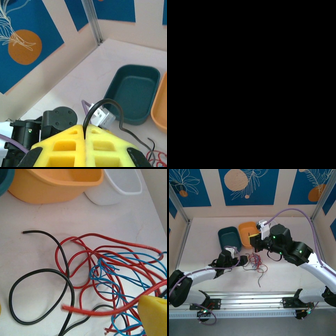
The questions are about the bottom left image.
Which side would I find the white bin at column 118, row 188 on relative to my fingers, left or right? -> Right
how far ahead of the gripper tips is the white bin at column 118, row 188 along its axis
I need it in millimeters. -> 200 mm
